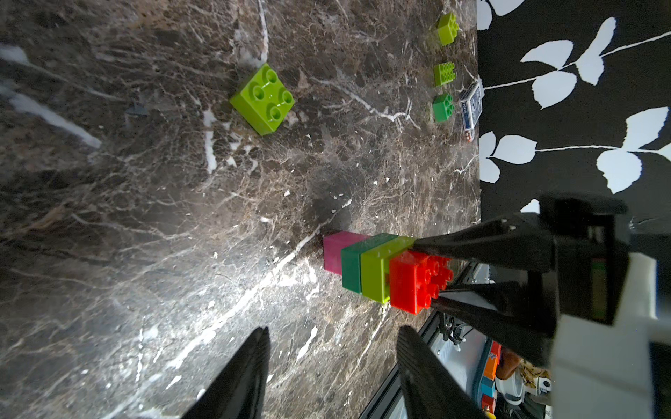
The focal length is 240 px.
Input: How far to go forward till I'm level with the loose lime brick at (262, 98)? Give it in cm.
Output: 10.6 cm
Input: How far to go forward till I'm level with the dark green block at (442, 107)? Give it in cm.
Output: 36.1 cm
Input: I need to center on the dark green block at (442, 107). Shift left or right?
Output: right
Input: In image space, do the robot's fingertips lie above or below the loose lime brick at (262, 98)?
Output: below
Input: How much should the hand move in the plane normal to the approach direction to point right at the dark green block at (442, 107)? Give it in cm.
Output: right by 19.2 cm and up by 4.4 cm
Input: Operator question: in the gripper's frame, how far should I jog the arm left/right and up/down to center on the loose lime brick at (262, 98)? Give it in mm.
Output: left by 45 mm and up by 76 mm
